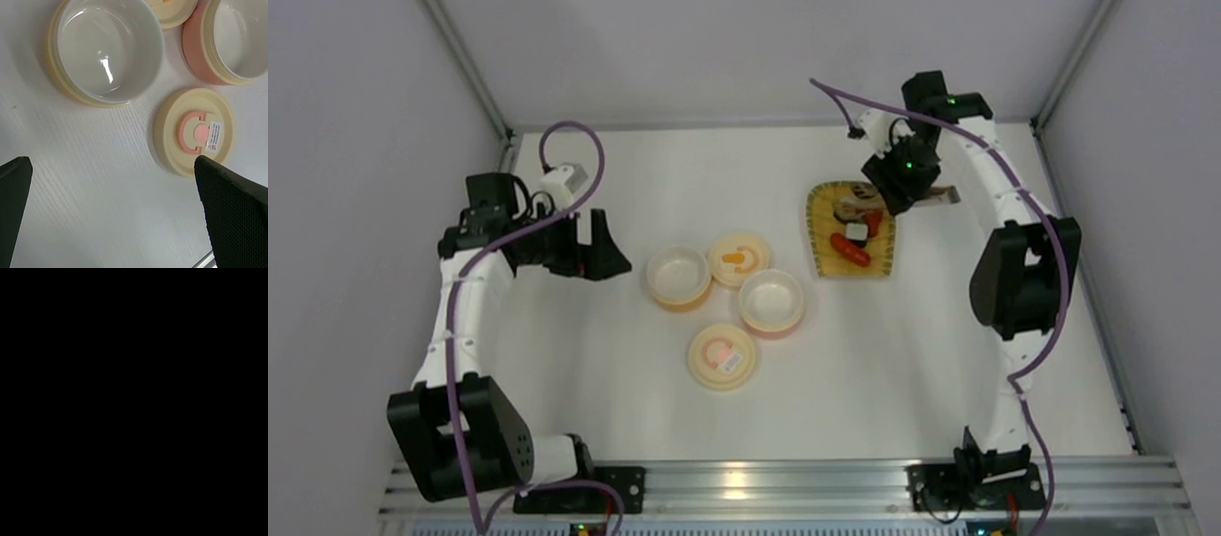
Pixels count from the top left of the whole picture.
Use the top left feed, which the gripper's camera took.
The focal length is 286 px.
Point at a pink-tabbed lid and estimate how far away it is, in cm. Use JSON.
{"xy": [192, 130], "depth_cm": 35.0}
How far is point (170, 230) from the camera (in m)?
0.37
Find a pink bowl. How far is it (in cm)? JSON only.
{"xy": [232, 36], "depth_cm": 37.3}
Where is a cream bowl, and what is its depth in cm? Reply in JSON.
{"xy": [105, 43], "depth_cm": 30.6}
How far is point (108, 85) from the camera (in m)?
0.31
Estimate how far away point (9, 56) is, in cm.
27.6
